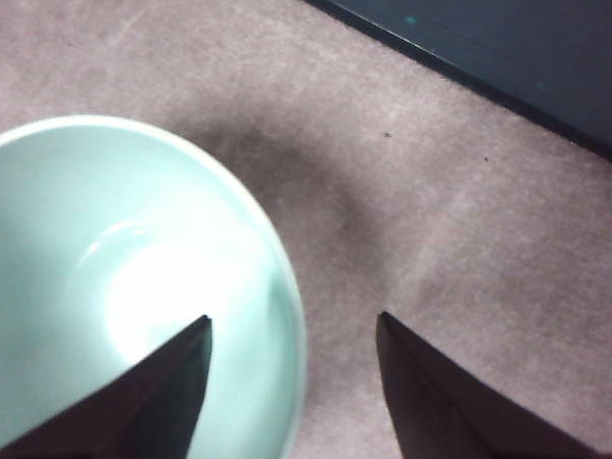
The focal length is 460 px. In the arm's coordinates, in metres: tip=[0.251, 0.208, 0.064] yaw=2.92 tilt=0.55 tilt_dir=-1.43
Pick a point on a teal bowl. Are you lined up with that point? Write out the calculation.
Teal bowl: at (106, 232)
Where the gripper would land: (296, 329)
Gap right in the picture ≈ -0.074 m
Gap up in the picture ≈ 0.029 m
Picture right, in the arm's axes = (cos(yaw), sin(yaw)) = (cos(2.92), sin(2.92)) = (-0.976, 0.220)
Picture up, in the arm's axes = (-sin(yaw), cos(yaw)) = (-0.220, -0.976)
Move = gap right × picture right + gap up × picture up = -0.074 × (-0.976, 0.220) + 0.029 × (-0.220, -0.976) = (0.066, -0.045) m
Target = tip + move = (0.251, 0.208) + (0.066, -0.045) = (0.317, 0.163) m
Distance to move = √(0.066² + (-0.045)²) = 0.080 m
Lined up (within 0.02 m)? 0.080 ≥ 0.02, so no
